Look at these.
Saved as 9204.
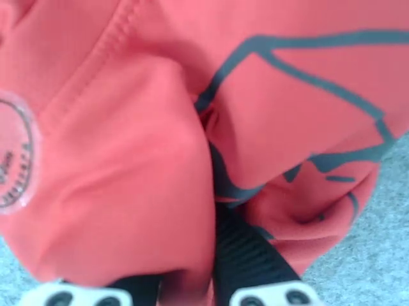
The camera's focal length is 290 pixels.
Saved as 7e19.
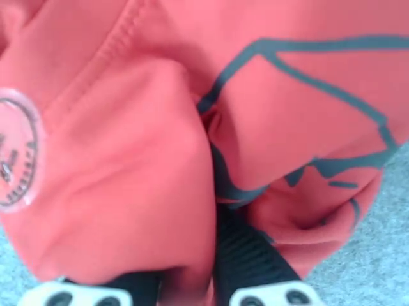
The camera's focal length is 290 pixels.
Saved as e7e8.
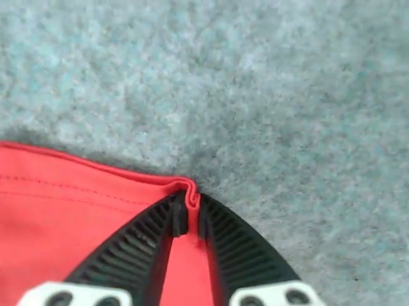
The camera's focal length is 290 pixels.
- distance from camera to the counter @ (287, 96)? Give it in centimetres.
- 10.2cm
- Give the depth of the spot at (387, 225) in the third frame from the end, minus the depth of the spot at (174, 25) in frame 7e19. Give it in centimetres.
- 4.0cm
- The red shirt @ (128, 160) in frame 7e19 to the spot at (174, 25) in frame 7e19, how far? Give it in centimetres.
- 4.5cm
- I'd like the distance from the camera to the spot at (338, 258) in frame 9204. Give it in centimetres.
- 14.1cm
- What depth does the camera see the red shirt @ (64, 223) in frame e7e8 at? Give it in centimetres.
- 12.2cm
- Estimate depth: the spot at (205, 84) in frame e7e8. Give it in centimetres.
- 10.0cm
